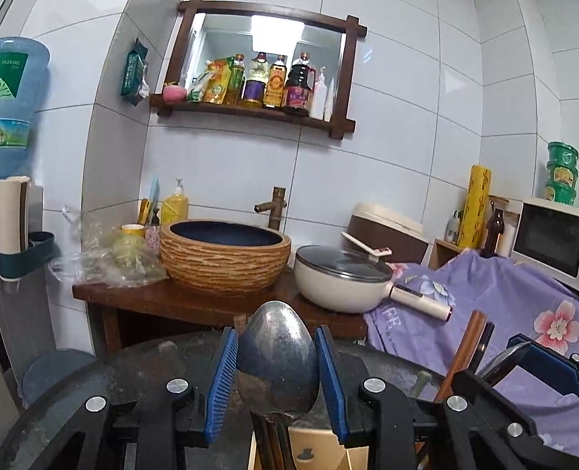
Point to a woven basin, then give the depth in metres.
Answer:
(226,252), 0.637 metres

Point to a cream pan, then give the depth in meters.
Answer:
(342, 281), 0.667 meters

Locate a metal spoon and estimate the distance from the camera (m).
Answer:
[279,369], 0.102 m

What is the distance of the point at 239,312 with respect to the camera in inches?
25.02

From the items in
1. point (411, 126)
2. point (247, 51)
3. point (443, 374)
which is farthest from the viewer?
point (411, 126)

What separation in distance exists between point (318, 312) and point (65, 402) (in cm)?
61.1

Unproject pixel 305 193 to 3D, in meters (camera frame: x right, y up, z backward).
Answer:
(0.062, 0.160, -1.072)

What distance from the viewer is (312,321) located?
65.7cm

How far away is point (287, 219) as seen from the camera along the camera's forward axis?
1.083 m

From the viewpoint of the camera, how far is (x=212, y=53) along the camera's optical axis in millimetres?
929

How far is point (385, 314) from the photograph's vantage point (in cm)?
71.6

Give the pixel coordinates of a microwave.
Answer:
(566,242)

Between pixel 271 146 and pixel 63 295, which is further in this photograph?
pixel 271 146

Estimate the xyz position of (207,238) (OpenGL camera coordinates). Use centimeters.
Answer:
(-27.3, -0.8, -90.8)

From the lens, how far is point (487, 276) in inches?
31.22

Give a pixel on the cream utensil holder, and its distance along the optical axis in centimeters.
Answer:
(324, 464), 16.0 centimeters

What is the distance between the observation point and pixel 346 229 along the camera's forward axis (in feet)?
3.665

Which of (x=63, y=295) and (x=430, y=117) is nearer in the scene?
(x=63, y=295)

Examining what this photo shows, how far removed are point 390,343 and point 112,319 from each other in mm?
750

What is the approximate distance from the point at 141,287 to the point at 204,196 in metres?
0.470

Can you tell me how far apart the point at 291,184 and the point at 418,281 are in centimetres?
58.2

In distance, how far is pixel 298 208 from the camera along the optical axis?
1.079 m
